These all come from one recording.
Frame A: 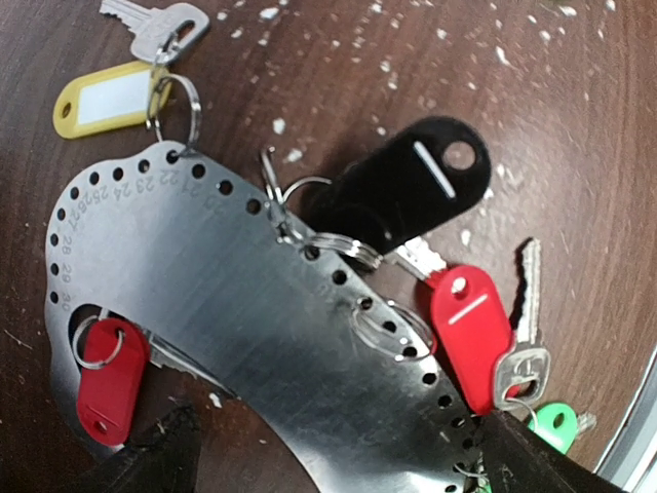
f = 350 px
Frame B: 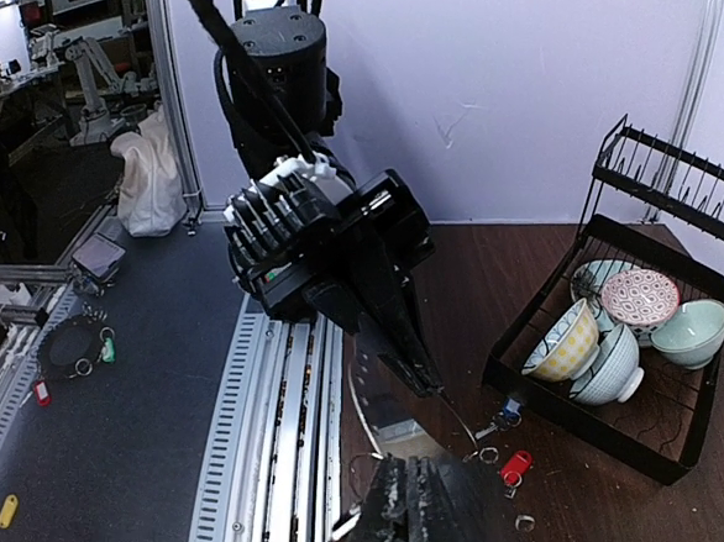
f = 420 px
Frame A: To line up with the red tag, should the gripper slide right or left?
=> Left
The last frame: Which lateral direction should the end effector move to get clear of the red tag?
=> Left
